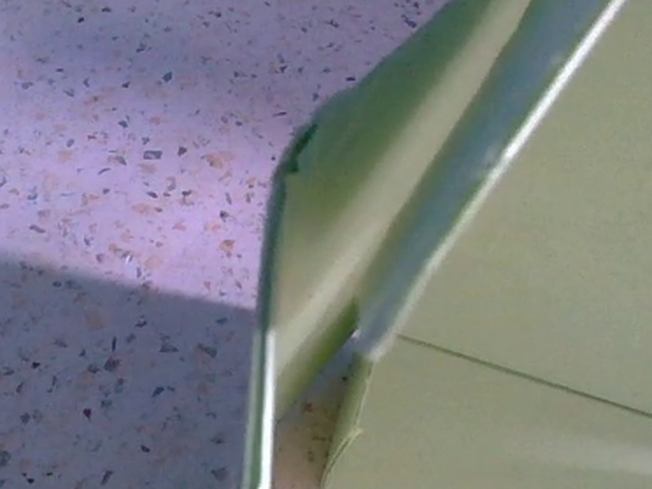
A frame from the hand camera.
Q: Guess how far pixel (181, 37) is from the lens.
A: 7.9in.
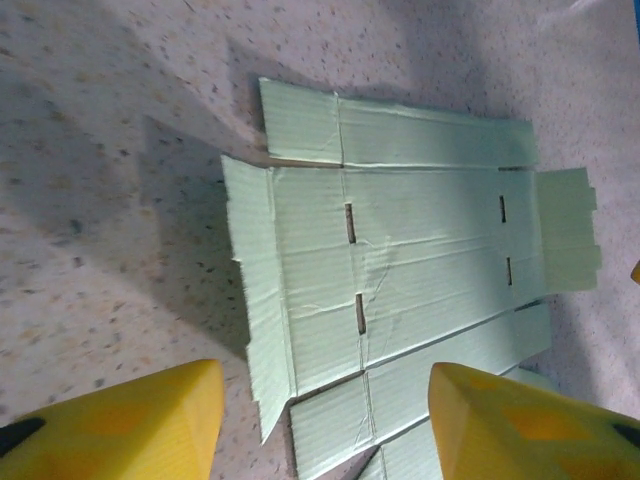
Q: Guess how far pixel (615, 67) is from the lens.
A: 17.8in.
